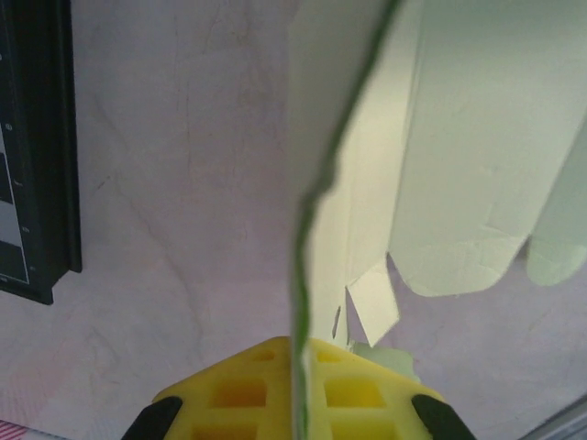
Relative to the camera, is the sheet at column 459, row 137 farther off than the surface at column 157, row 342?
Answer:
No
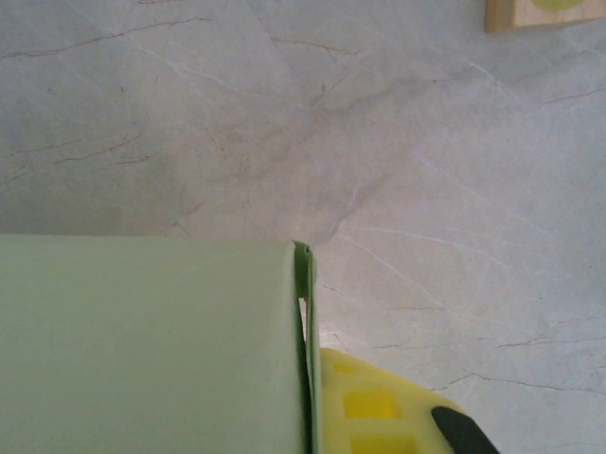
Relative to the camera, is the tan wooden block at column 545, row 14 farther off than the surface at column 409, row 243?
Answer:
No
